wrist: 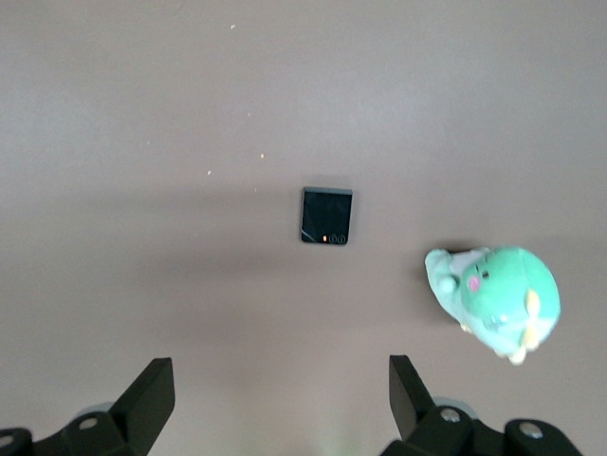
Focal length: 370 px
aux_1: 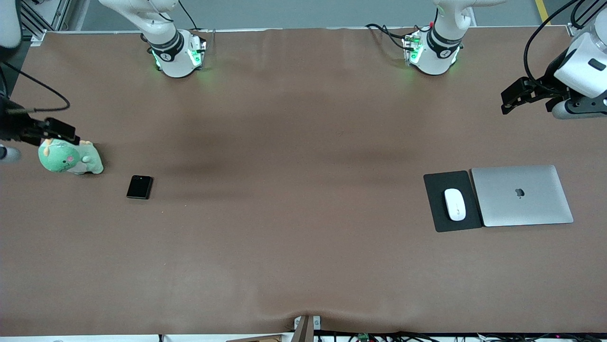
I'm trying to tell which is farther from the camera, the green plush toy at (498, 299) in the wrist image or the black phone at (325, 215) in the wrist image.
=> The black phone.
